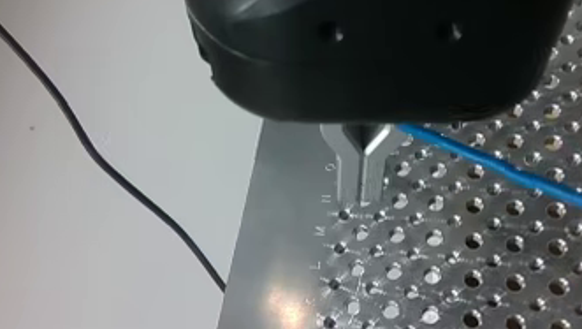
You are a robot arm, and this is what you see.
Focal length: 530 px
What's the camera's distance to the spot at pixel 308,236? I need it in inches. No need to be exact. Number only.
12
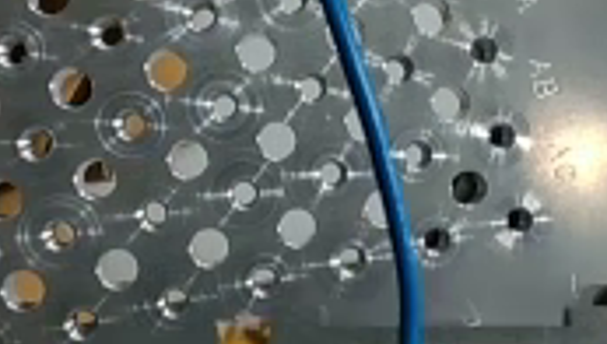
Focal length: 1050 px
What's the camera's distance to the spot at pixel 489,110? I need it in inches. No need to be exact. Number only.
9
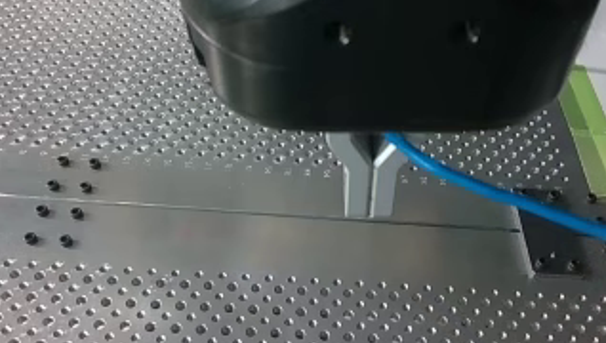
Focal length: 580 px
What's the camera's distance to the spot at pixel 185,197? I need it in inches. No need to be exact. Number only.
22
